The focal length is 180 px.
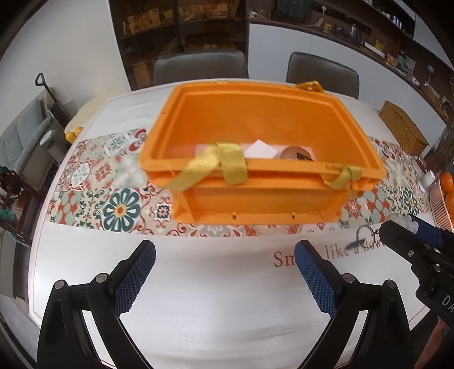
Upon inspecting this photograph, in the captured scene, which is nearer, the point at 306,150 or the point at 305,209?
the point at 305,209

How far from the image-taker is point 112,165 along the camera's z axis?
35.6cm

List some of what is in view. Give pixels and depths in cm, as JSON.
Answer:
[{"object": "orange crate", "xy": [255, 198], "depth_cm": 23.0}, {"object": "white card", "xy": [260, 150], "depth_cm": 31.9}]

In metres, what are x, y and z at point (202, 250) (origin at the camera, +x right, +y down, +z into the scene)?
(-0.034, 0.088, 0.257)

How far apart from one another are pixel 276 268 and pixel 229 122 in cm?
26.6

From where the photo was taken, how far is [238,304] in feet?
0.700

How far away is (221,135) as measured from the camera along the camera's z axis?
335 mm

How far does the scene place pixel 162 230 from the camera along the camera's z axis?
274mm

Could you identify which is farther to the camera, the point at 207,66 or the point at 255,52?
the point at 255,52

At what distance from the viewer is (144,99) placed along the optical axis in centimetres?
52.3

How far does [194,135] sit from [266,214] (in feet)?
0.675

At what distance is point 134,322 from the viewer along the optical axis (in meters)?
0.189

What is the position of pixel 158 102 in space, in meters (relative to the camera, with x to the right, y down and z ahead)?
(-0.223, -0.300, 0.495)

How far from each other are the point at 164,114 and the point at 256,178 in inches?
5.67

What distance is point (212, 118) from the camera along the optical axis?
300mm

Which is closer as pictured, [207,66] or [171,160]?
[171,160]

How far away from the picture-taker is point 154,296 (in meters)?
0.217

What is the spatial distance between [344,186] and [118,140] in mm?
512
